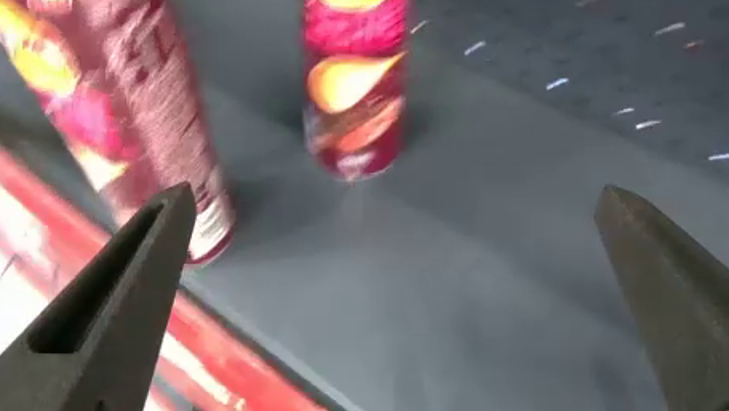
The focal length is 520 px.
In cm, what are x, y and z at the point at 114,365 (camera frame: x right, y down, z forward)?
(-3.8, 2.4, 7.7)

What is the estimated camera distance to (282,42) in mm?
464

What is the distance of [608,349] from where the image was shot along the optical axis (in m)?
0.297

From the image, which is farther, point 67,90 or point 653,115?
point 653,115

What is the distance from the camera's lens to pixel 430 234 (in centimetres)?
34.0

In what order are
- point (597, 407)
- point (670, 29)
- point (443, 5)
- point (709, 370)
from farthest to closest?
point (443, 5), point (670, 29), point (597, 407), point (709, 370)

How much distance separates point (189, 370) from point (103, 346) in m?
0.248

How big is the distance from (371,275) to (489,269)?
7.3cm

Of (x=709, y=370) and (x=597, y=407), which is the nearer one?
(x=709, y=370)

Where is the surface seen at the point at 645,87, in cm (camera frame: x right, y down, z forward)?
(19.6, -8.3, 37.4)

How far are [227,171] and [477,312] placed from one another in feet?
0.642

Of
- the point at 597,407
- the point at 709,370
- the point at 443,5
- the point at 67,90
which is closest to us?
the point at 709,370

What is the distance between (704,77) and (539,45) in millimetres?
110

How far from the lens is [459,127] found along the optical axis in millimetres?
401

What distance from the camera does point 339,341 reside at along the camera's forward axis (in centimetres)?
29.0

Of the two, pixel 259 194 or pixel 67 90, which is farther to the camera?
pixel 259 194

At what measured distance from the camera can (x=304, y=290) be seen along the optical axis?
1.013 ft

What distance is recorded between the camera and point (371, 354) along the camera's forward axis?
0.286 m

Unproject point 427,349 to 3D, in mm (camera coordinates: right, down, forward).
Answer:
(35, 80, 291)

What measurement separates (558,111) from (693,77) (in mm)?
93

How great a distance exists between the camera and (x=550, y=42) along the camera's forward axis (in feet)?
1.291

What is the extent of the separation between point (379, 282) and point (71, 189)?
0.227 meters

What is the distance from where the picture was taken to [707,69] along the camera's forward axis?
34.4 cm
